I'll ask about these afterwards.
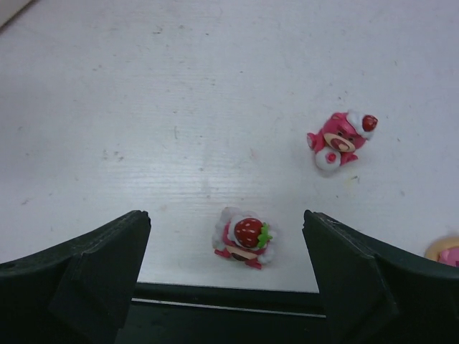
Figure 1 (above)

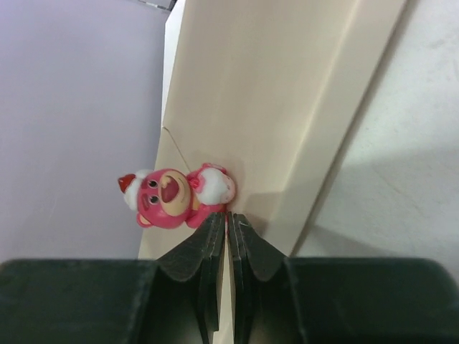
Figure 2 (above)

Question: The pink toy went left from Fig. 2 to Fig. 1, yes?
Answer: No

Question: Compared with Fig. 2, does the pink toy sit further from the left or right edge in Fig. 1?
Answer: Left

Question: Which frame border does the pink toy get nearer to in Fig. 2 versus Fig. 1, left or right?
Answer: Left

